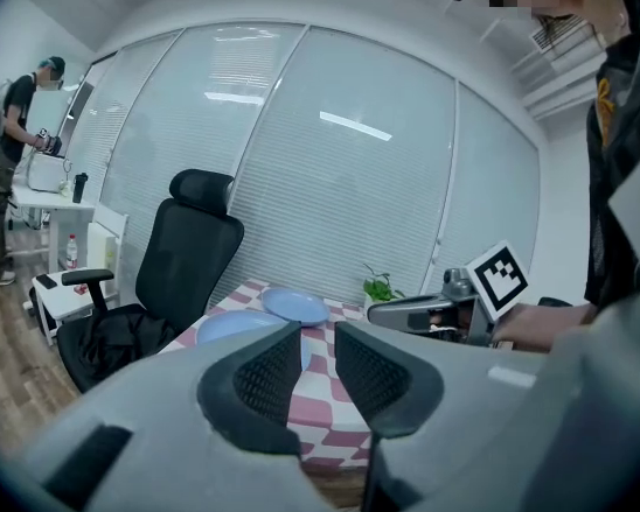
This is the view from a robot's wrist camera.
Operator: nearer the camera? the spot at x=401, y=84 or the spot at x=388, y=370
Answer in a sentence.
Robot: Of the two, the spot at x=401, y=84 and the spot at x=388, y=370, the one nearest the camera is the spot at x=388, y=370.
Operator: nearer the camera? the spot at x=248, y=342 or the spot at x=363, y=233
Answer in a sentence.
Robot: Of the two, the spot at x=248, y=342 and the spot at x=363, y=233, the one nearest the camera is the spot at x=248, y=342.
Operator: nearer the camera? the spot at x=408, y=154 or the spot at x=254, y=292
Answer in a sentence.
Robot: Of the two, the spot at x=408, y=154 and the spot at x=254, y=292, the one nearest the camera is the spot at x=254, y=292.
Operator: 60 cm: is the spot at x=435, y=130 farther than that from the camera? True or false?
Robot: True
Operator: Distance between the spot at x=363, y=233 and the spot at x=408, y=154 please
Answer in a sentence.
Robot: The vector from the spot at x=363, y=233 to the spot at x=408, y=154 has a length of 50.4 cm.
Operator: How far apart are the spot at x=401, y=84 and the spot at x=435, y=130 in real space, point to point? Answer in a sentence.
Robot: distance from the spot at x=401, y=84 to the spot at x=435, y=130 is roughly 35.4 cm
